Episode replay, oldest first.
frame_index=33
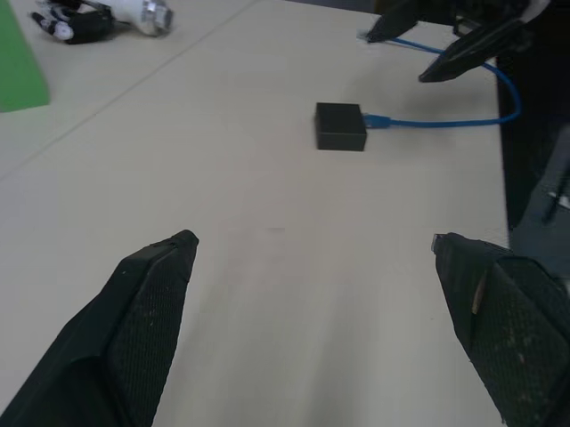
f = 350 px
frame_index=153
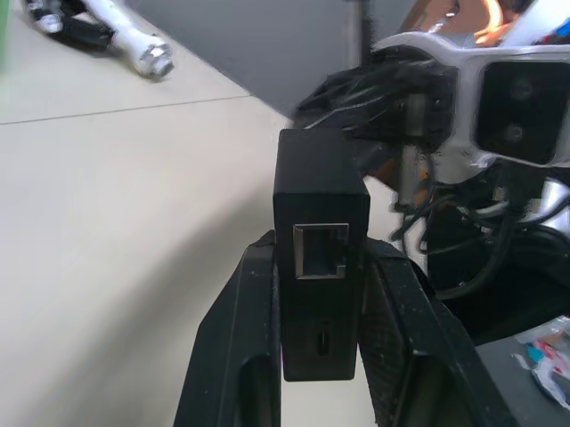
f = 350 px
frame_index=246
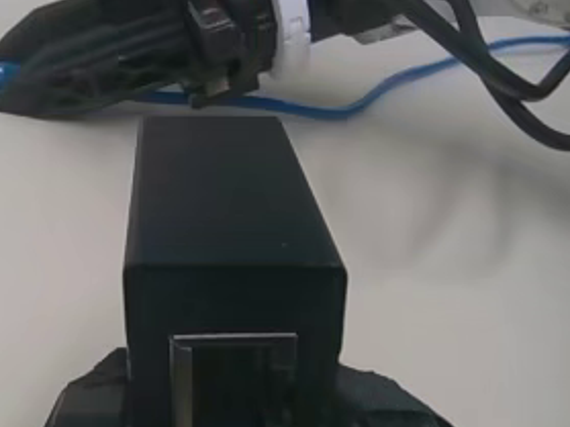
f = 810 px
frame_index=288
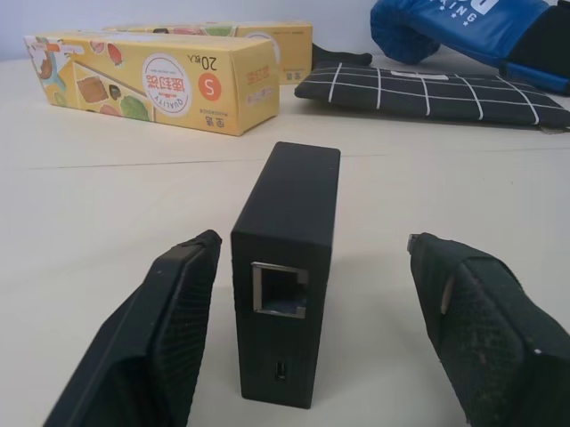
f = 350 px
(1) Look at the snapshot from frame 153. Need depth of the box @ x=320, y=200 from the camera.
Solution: 2.9 inches.
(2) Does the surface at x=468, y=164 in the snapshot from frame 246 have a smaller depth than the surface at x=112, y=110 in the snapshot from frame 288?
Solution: No.
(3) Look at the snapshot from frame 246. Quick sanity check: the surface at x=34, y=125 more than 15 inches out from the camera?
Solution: No.
